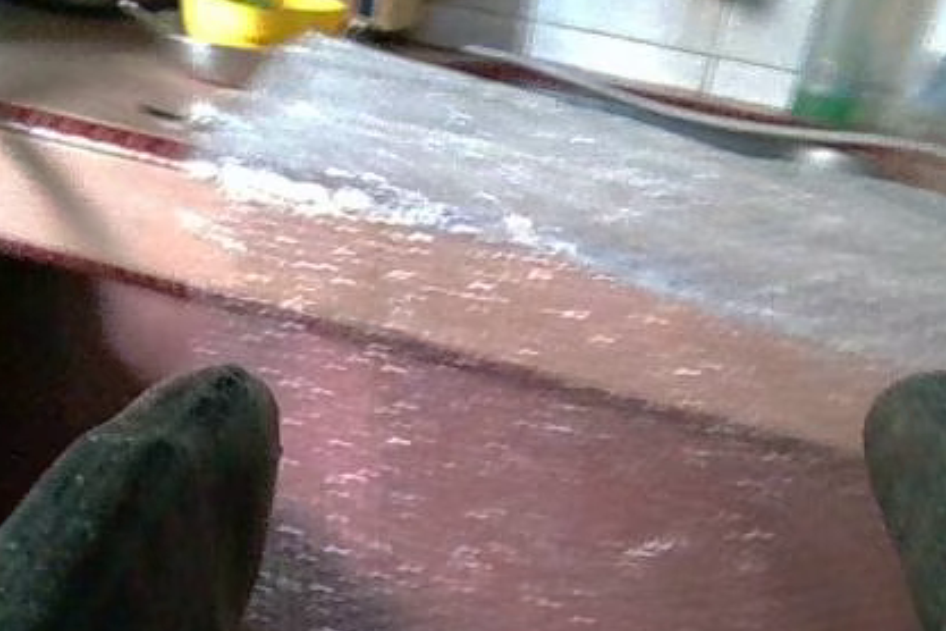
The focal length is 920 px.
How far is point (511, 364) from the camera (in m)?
0.45
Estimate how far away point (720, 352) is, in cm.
42.2
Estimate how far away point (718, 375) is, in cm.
42.7
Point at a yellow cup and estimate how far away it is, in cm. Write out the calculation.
Position in the image: (216, 19)
Edge pixels: (182, 12), (345, 12)
Apparent size = 345 - 182 = 163 px
Physical size ≈ 10.8 cm
Depth = focal length · physical size / apparent size = 920 · 10.8 / 163 = 61.0 cm
